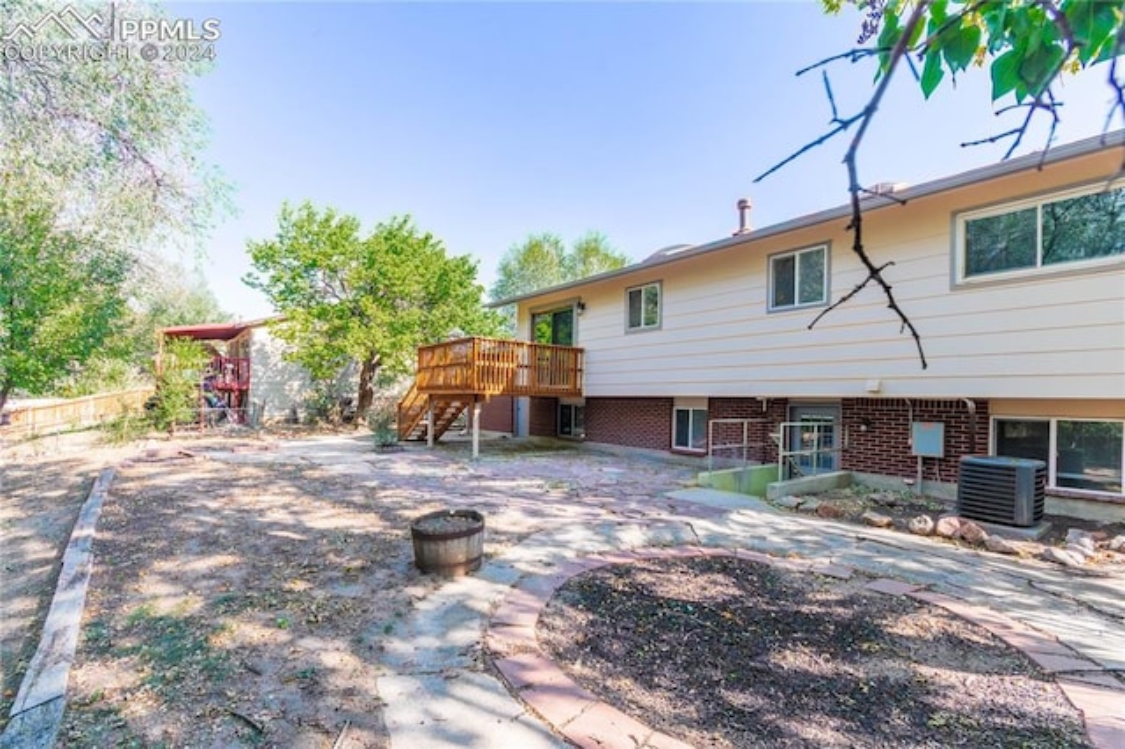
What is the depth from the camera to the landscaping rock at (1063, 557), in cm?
474.6
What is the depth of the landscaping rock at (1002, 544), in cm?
511.1
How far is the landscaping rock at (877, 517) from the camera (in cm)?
601.8
